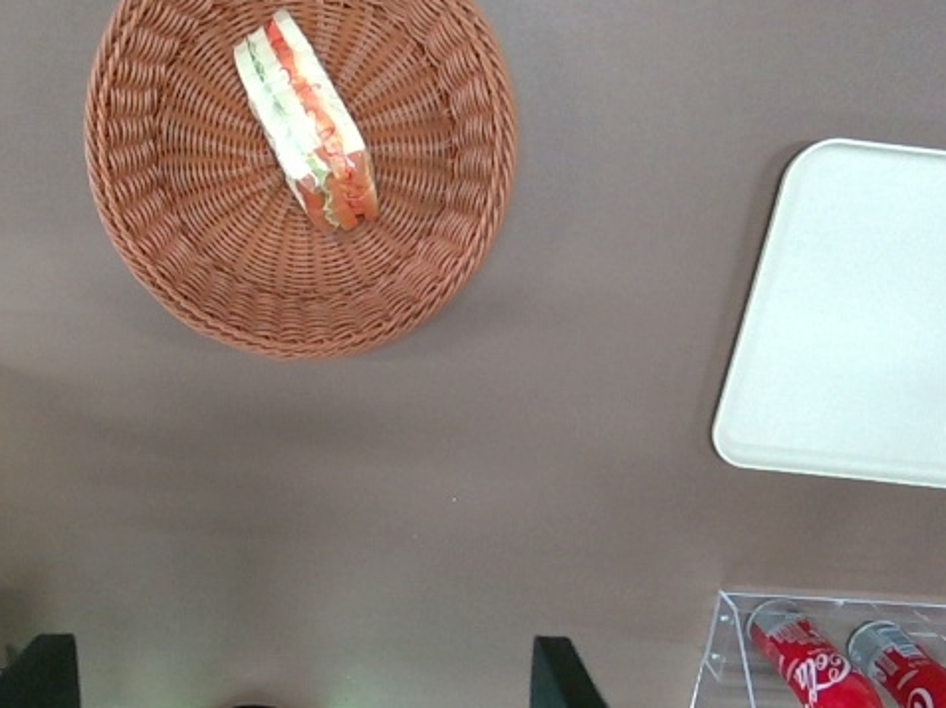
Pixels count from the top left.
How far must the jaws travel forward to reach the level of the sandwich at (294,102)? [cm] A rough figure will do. 35 centimeters.
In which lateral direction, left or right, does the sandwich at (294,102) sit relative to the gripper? left
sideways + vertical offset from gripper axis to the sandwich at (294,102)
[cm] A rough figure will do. 3 centimeters left, 18 centimeters up.
